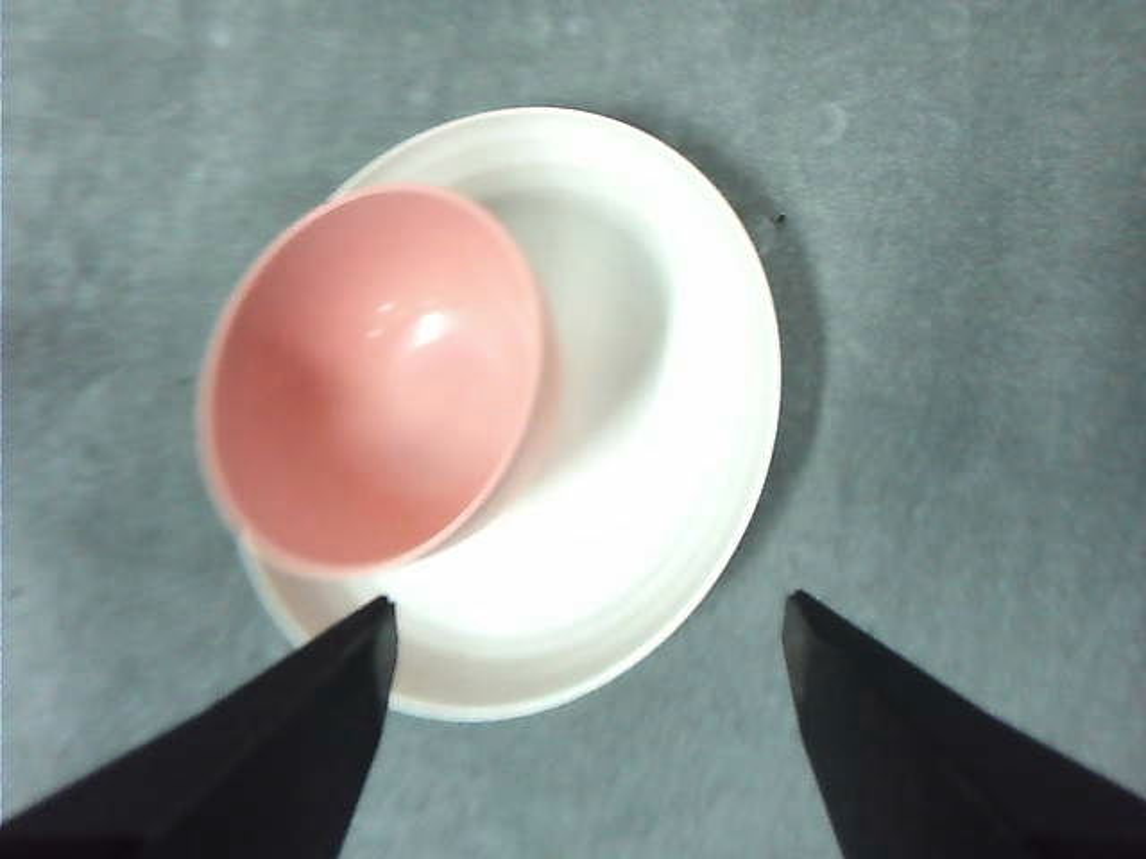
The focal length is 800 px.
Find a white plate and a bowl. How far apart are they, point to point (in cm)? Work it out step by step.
White plate: pixel (615, 523), depth ≈ 25.9 cm
Bowl: pixel (371, 367), depth ≈ 30.2 cm
Gap in the image plane ≈ 10.4 cm
Depth gap = 30.2 - 25.9 = 4.3 cm
Distance = √(gap in the image plane² + depth gap²) = √(10.4² + 4.3²) = 11.3 cm
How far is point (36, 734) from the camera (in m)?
0.338
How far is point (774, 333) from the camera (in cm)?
23.5
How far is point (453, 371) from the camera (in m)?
0.295
